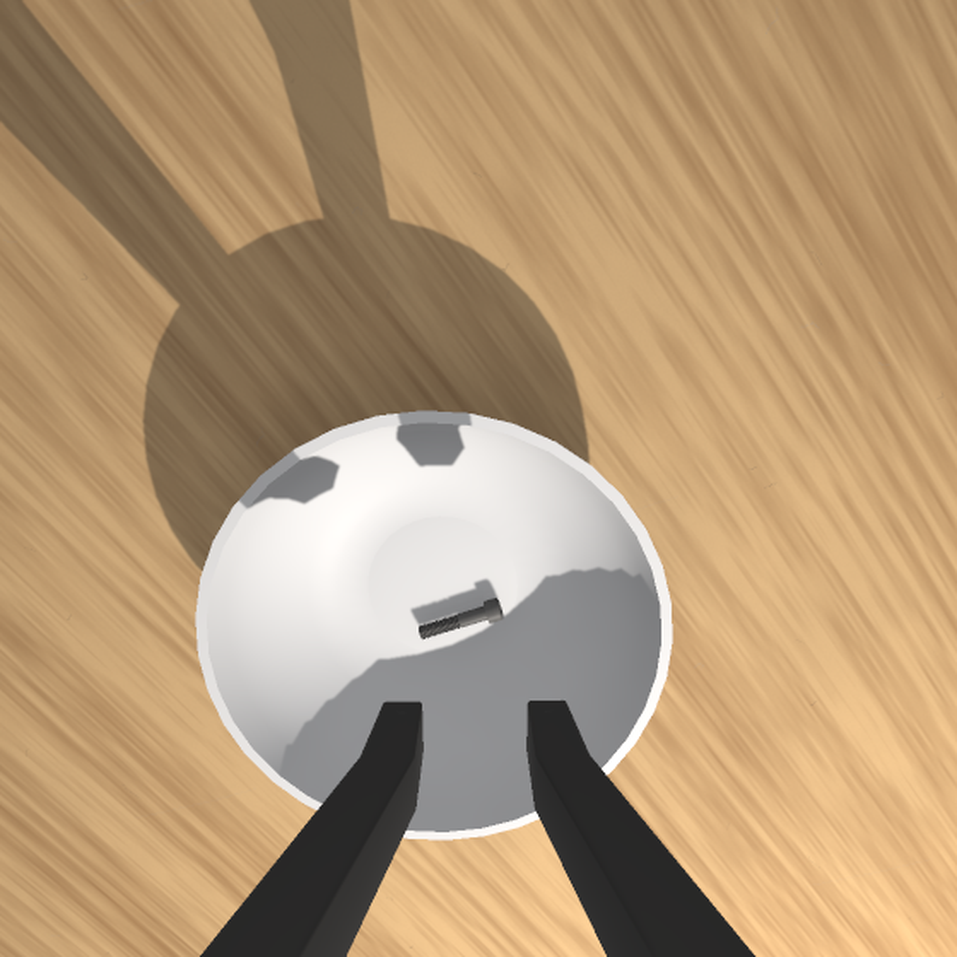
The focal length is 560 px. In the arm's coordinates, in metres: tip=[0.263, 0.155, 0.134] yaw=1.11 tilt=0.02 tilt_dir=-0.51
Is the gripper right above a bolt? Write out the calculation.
Bolt: pixel (463, 619)
Spot straight below the gripper: (474, 618)
Gap right in the image: about -0.003 m
Gap up in the image: about 0.000 m
Image right, in the arm's axes = (cos(yaw), sin(yaw)) = (cos(1.11), sin(1.11)) = (0.445, 0.896)
Image up, in the arm's axes = (-sin(yaw), cos(yaw)) = (-0.896, 0.445)
Move = gap right * image right + gap up * image up = -0.003 * (0.445, 0.896) + 0.000 * (-0.896, 0.445) = (-0.001, -0.003) m
New position = tip + move = (0.263, 0.155) + (-0.001, -0.003) = (0.262, 0.152) m
Distance to move = sqrt((-0.001)^2 + (-0.003)^2) = 0.003 m
Lined up (within 0.02 m)? 0.003 < 0.02, so yes
